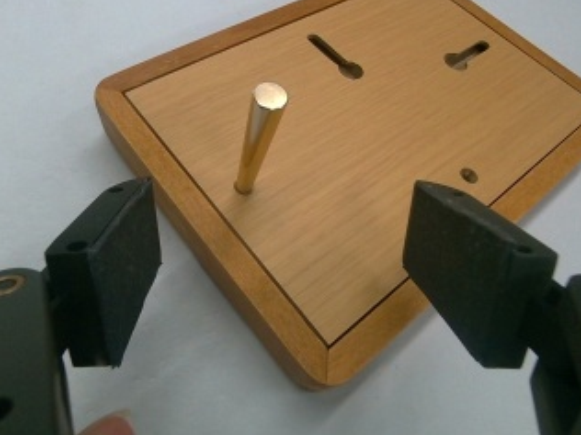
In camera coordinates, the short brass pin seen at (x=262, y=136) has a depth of 10.8 centimetres.
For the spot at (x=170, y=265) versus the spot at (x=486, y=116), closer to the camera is the spot at (x=170, y=265).
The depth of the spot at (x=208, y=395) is 10.9 centimetres.
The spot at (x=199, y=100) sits 15.0 centimetres from the camera.
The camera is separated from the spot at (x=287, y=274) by 12.5 centimetres.
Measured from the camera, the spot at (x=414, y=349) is 12.8 centimetres away.
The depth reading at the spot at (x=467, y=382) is 12.7 centimetres.
